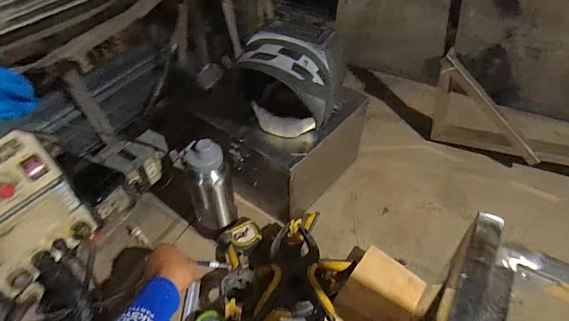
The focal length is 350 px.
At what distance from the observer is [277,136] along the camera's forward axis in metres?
0.733

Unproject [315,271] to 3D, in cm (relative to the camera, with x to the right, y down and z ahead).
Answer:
(5.9, 21.2, 67.8)

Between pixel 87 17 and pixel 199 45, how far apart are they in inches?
30.29

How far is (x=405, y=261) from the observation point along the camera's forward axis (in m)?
0.756

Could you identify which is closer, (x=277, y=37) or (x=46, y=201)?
(x=46, y=201)

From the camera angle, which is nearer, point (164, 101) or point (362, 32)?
point (164, 101)

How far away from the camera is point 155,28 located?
5.728ft

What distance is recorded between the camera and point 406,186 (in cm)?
89.8

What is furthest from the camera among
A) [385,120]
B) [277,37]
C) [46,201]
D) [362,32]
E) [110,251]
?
[362,32]

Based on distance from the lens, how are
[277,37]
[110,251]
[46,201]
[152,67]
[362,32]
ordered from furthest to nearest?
[362,32], [152,67], [110,251], [277,37], [46,201]

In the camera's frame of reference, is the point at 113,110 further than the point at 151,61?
No

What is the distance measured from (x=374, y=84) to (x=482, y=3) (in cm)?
64.3

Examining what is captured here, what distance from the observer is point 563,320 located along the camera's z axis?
0.628 meters

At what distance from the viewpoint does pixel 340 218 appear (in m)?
0.849

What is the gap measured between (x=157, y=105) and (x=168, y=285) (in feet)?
3.633

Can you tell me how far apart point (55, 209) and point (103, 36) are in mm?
755

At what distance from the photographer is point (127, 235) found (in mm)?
828

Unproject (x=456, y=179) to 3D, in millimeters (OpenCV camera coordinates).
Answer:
(429, 46, 881)

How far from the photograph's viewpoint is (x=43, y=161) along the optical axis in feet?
1.641

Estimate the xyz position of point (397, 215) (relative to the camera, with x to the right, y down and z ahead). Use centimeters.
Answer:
(27.0, 13.1, 84.7)

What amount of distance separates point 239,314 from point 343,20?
1.647m

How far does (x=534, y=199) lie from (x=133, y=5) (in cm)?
122.8

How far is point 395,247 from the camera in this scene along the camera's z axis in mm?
785
